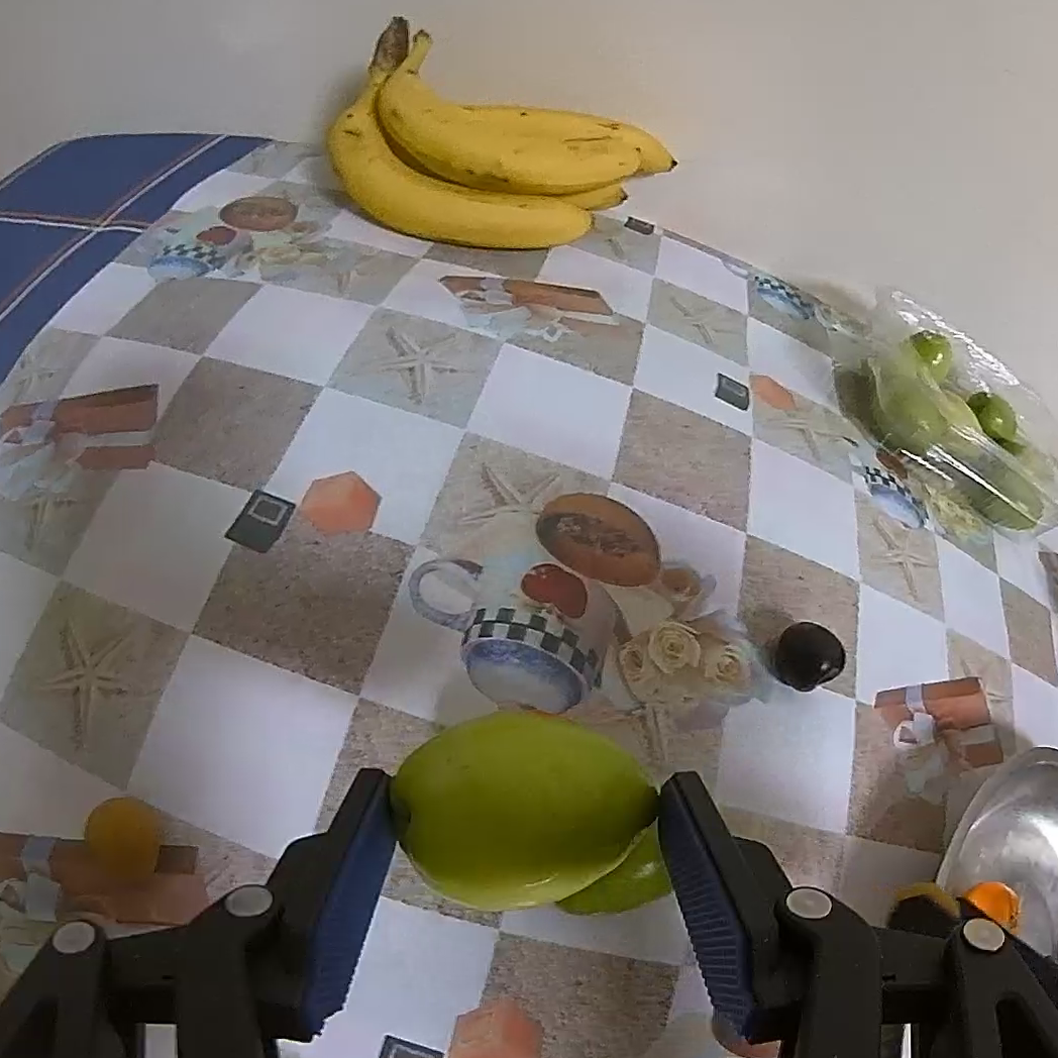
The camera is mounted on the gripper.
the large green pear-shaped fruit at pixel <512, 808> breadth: 44 mm.
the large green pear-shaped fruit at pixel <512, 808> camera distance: 103 mm.
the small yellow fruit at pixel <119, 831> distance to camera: 150 mm.
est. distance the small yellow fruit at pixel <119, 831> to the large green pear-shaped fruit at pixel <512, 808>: 132 mm.
